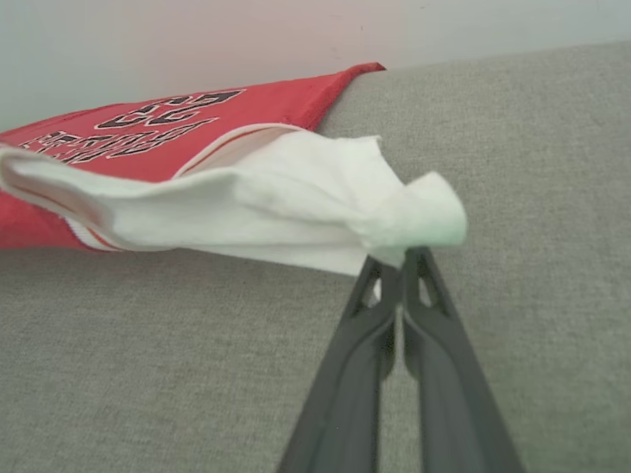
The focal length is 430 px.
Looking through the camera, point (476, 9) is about 394 millimeters away.
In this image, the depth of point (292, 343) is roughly 177 millimeters.
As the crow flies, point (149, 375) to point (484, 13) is 421 millimeters.
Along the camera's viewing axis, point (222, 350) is 187 millimeters out.
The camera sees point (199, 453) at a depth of 162 millimeters.
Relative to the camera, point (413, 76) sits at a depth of 290 millimeters.
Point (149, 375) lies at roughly 192 millimeters from the camera.
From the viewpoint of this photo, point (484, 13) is 394 millimeters away.
